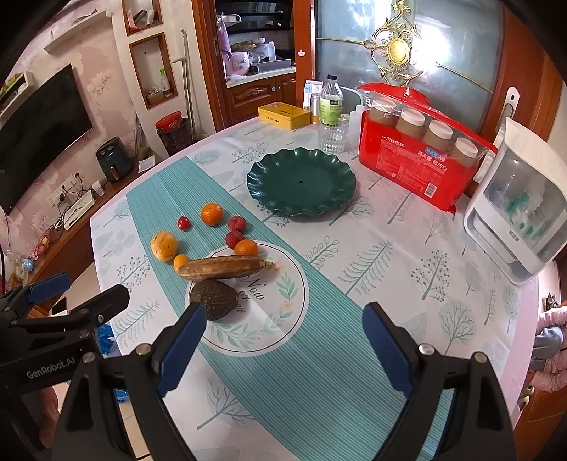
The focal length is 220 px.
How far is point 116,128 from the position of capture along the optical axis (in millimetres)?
1140

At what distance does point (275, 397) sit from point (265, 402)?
1.5 cm

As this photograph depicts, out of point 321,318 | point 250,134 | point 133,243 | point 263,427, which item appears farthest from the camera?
point 250,134

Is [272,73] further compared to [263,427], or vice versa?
[272,73]

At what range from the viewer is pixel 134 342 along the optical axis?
0.282m

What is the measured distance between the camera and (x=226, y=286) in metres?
0.302

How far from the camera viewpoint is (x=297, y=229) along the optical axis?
0.407 m

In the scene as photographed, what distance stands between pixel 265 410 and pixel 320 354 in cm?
11.4

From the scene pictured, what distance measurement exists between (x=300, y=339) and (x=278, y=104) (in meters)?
0.787

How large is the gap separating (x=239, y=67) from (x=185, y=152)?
110.5 cm

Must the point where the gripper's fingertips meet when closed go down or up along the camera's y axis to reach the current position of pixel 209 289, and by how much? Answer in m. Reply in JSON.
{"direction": "down", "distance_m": 0.026}

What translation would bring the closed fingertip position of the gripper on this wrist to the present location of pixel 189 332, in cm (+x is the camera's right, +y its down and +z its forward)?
(-4.8, 0.7, -3.6)

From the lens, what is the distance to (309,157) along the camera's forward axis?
52.2 centimetres

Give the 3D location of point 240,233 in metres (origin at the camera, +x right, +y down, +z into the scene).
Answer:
(-0.077, -0.018, 0.378)

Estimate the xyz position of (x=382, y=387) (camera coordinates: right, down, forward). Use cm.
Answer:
(14.1, 20.5, 23.9)

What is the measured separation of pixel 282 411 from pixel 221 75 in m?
1.570

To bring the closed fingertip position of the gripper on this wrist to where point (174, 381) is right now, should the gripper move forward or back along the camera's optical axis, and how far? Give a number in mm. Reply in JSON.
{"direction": "back", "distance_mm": 58}

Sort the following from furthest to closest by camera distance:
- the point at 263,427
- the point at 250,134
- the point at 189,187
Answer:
the point at 250,134, the point at 189,187, the point at 263,427

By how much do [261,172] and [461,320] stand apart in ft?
1.739

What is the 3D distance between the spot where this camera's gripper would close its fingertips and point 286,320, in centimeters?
19.6

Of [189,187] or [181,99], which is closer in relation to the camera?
[189,187]

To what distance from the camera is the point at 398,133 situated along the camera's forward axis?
37.3 centimetres

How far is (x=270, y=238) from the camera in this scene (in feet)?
1.307

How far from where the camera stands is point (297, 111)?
25.54 inches

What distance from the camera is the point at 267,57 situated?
4.218 ft

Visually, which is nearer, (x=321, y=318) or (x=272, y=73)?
(x=321, y=318)

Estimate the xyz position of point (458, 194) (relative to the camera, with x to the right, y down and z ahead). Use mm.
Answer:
(403, -116, 372)
